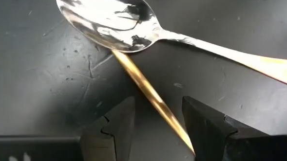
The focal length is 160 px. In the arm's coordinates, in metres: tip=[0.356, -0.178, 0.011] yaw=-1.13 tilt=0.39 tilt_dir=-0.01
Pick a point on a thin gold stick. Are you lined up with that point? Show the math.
Thin gold stick: at (148, 92)
Going straight down, the gripper lands at: (159, 103)
Gap right in the image ≈ -0.008 m
Gap up in the image ≈ 0.008 m
Image right, in the arm's axes = (cos(yaw), sin(yaw)) = (cos(-1.13), sin(-1.13)) = (0.427, -0.904)
Image up, in the arm's axes = (-sin(yaw), cos(yaw)) = (0.904, 0.427)
Move = gap right * image right + gap up * image up = -0.008 * (0.427, -0.904) + 0.008 * (0.904, 0.427) = (0.004, 0.011) m
Target = tip + move = (0.356, -0.178) + (0.004, 0.011) = (0.360, -0.167) m
Distance to move = sqrt(0.004^2 + 0.011^2) = 0.012 m
Lined up (within 0.02 m)? 0.012 < 0.02, so yes
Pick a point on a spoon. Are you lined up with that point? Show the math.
Spoon: at (109, 16)
Going straight down, the gripper lands at: (159, 103)
Gap right in the image ≈ -0.034 m
Gap up in the image ≈ 0.058 m
Image right, in the arm's axes = (cos(yaw), sin(yaw)) = (cos(-1.13), sin(-1.13)) = (0.427, -0.904)
Image up, in the arm's axes = (-sin(yaw), cos(yaw)) = (0.904, 0.427)
Move = gap right * image right + gap up * image up = -0.034 * (0.427, -0.904) + 0.058 * (0.904, 0.427) = (0.038, 0.056) m
Target = tip + move = (0.356, -0.178) + (0.038, 0.056) = (0.394, -0.122) m
Distance to move = sqrt(0.038^2 + 0.056^2) = 0.068 m
Lined up (within 0.02 m)? 0.068 >= 0.02, so no
